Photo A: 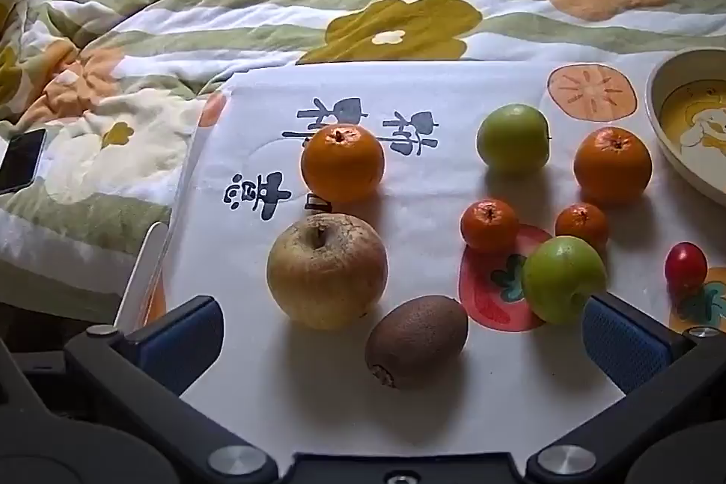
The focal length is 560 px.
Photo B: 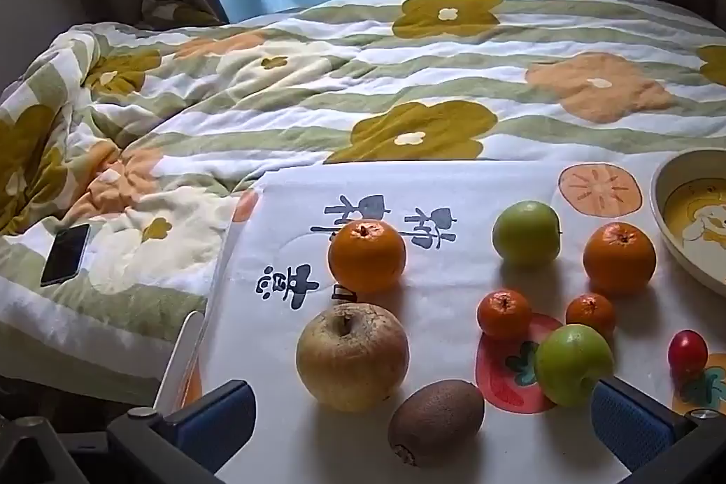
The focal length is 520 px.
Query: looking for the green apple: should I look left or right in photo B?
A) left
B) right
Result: B
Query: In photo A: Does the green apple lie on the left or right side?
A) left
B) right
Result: B
